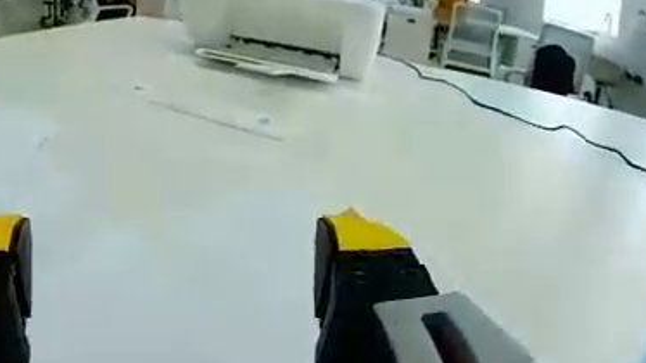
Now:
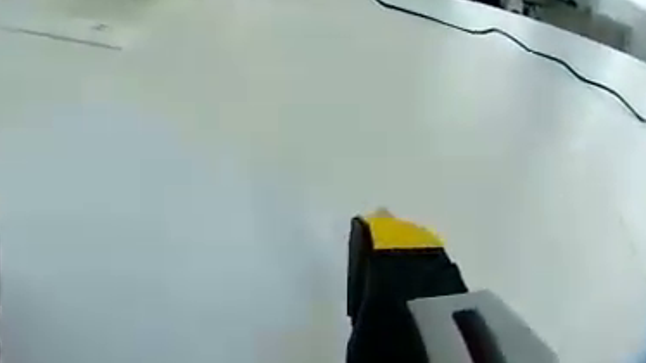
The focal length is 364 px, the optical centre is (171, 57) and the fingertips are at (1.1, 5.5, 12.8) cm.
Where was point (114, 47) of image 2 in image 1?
[275, 139]
